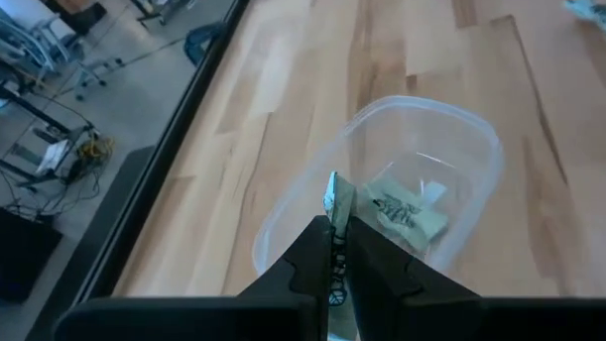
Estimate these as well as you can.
(1) Between the spot at (46,11) and the spot at (313,263), which is nearer the lens?
Solution: The spot at (313,263)
(2) Between the spot at (494,209) and the spot at (459,87), which is nearer the lens?
Solution: The spot at (494,209)
(3) Between the spot at (36,301) and the spot at (155,108), which is nearer the lens?
Solution: The spot at (36,301)
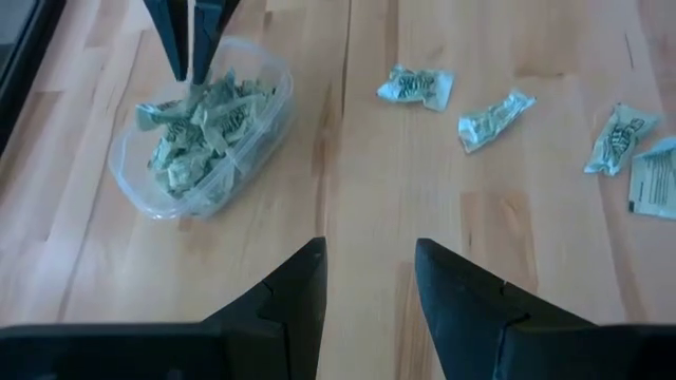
(4) Between the spot at (105,207) and the spot at (284,238), which is nearer the lens?
Solution: The spot at (284,238)
(5) Between the spot at (38,287) and the spot at (133,197), which is nearer the lens?
Solution: The spot at (133,197)
(6) Between the spot at (345,296) and the spot at (395,16), which is nearer the lens?
Solution: The spot at (345,296)
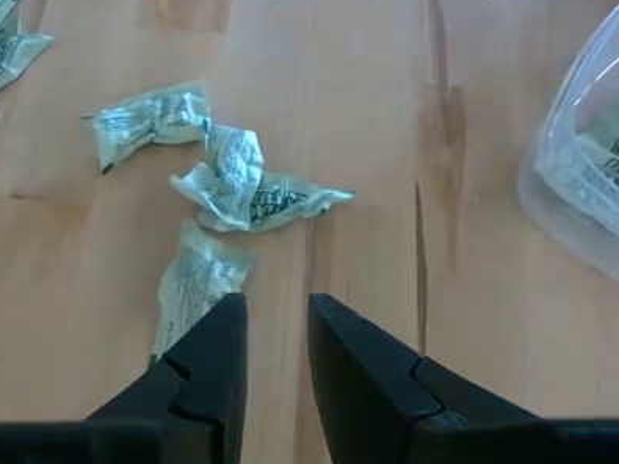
(7) Between the spot at (588,378) and the spot at (182,405), which is nearer the lens?
Solution: The spot at (182,405)
(8) Between the spot at (24,203) and the spot at (420,134), which is nearer the lens?
Solution: The spot at (24,203)
(9) Between the spot at (347,152) and the spot at (249,408), which is nearer the lens?
Solution: The spot at (249,408)
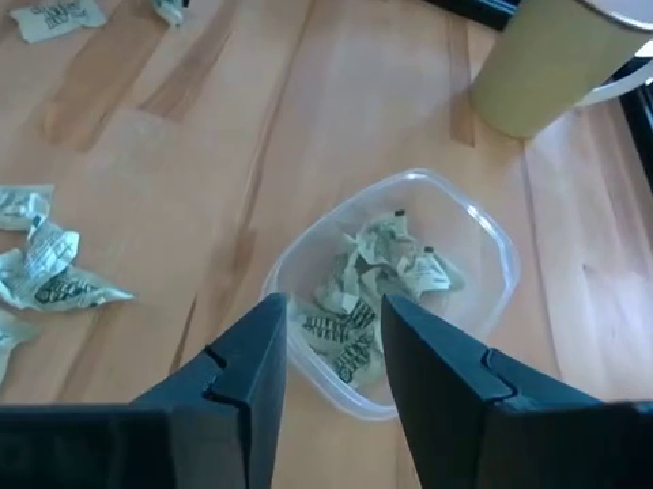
(10) Between the spot at (499,294) and the spot at (153,87), which is nearer the lens?
Solution: The spot at (499,294)
(11) Between the spot at (74,220) and the spot at (483,442), which is nearer the lens?
Solution: The spot at (483,442)
